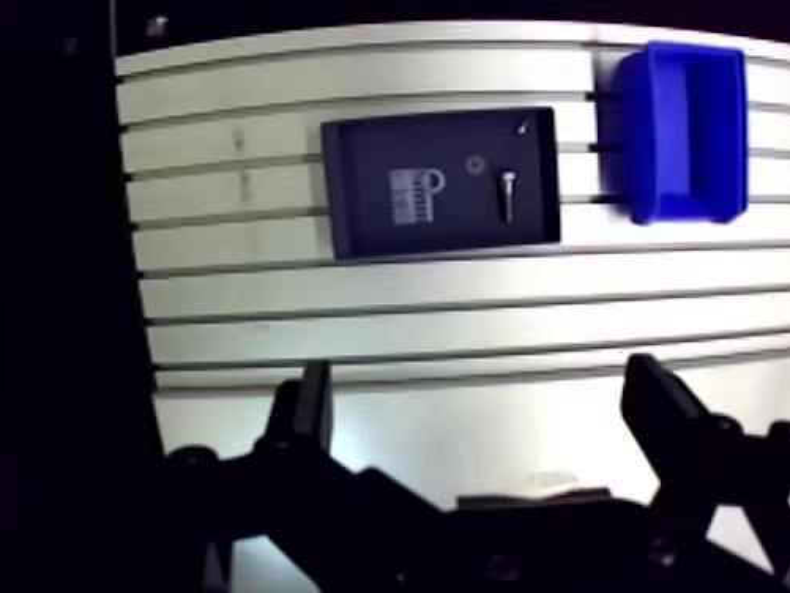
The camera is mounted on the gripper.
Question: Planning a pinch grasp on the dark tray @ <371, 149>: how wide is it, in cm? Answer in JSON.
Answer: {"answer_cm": 12.8}

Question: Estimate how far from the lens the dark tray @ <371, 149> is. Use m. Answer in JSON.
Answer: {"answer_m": 0.542}

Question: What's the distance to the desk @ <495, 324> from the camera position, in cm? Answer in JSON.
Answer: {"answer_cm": 58.9}

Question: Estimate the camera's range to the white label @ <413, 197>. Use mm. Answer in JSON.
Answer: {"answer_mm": 553}

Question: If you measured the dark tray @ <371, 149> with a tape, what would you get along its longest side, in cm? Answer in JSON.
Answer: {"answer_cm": 20.9}

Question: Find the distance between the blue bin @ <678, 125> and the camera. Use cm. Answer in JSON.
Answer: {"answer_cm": 52.9}

